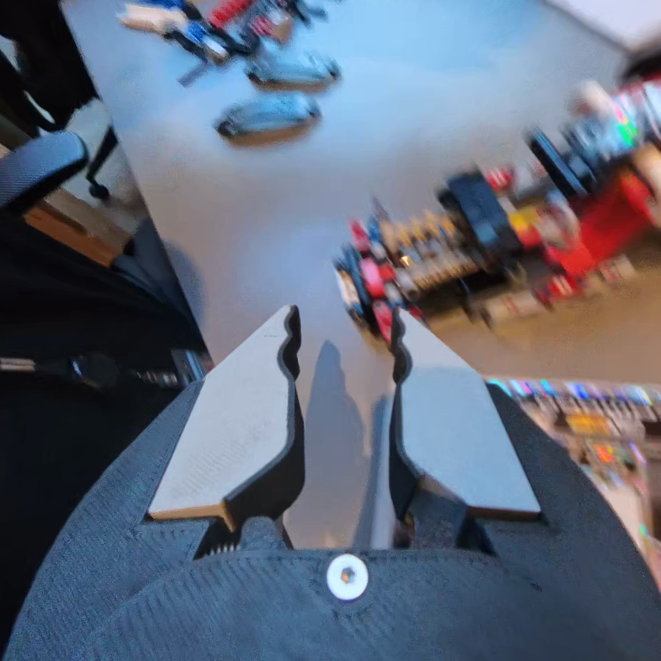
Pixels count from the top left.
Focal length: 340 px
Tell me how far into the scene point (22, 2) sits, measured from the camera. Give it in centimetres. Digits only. 85.7
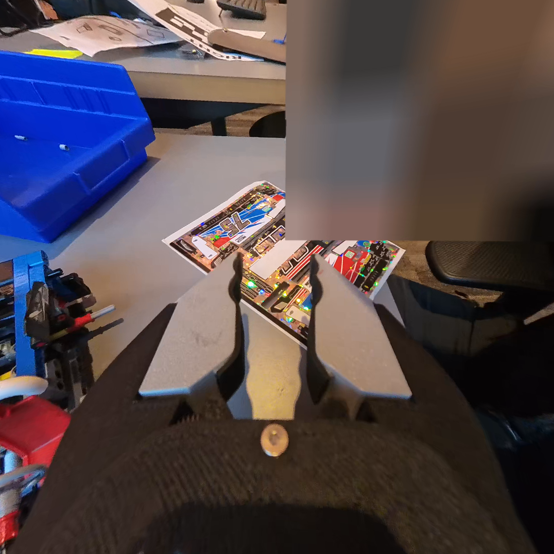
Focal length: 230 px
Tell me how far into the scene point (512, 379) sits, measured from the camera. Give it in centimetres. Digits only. 21.0
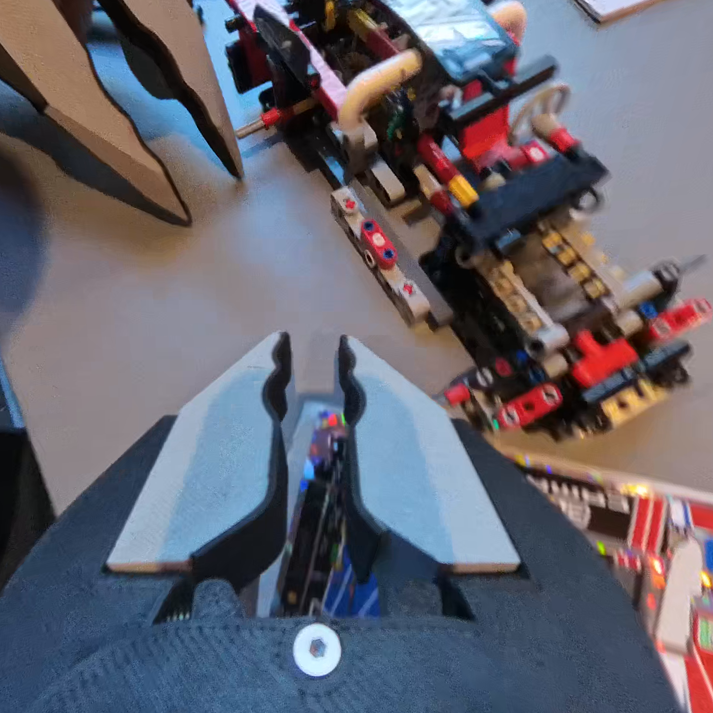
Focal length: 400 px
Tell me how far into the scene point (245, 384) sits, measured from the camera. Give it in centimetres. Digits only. 10.4
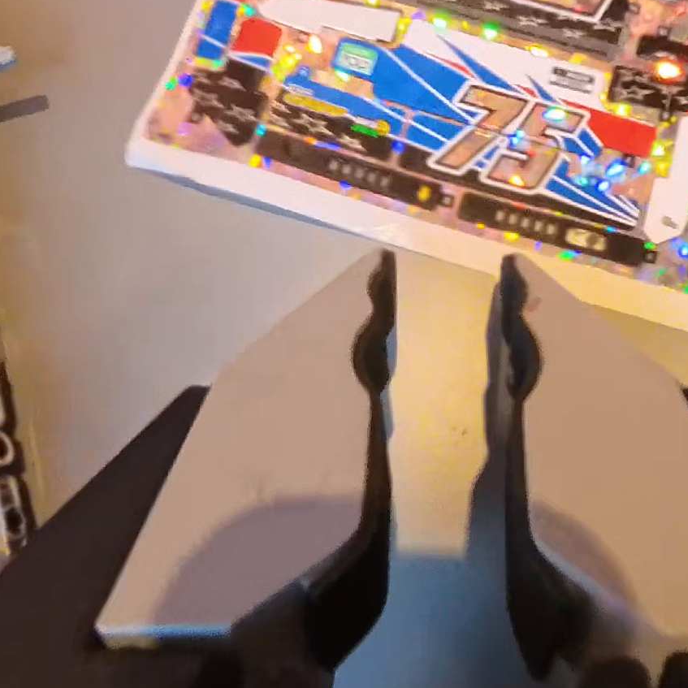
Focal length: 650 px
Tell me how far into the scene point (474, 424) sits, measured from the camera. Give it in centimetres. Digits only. 15.3
